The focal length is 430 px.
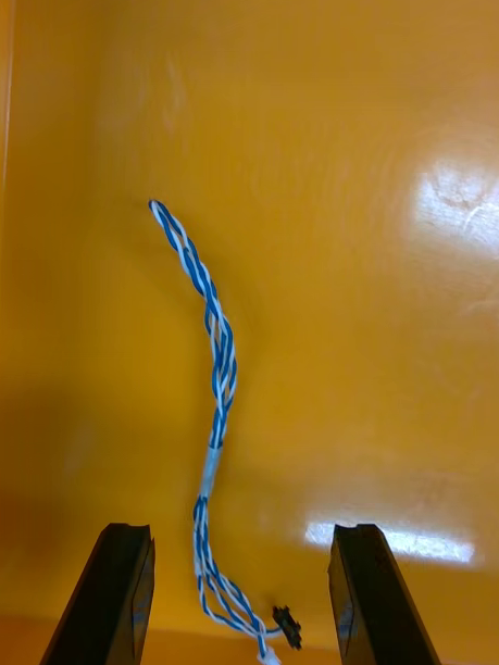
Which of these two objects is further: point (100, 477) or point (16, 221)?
point (100, 477)

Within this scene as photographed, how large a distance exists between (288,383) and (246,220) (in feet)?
0.173

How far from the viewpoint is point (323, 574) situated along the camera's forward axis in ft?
0.527

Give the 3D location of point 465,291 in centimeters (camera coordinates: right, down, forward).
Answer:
(6.7, -1.3, 13.3)

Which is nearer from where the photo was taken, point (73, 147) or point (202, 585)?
point (73, 147)

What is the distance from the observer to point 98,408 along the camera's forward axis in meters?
0.138

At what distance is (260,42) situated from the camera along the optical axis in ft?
0.367

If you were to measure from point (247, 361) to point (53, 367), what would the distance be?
61mm

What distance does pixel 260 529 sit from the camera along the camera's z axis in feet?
0.504

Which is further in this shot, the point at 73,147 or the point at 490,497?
the point at 490,497

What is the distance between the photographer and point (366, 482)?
0.150m

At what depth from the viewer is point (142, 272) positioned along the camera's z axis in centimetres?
12.7

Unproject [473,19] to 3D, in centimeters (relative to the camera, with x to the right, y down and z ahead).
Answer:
(6.0, -8.3, 11.3)

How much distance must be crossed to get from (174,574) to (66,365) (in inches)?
3.44

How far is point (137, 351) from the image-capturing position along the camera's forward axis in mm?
133

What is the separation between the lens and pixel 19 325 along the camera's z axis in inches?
5.08

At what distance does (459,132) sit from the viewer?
120 millimetres

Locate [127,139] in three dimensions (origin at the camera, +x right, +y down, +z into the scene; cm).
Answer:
(-3.4, -5.3, 11.7)

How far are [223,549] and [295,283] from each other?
100 millimetres

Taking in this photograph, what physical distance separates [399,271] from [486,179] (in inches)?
1.40

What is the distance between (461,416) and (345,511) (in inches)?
2.05
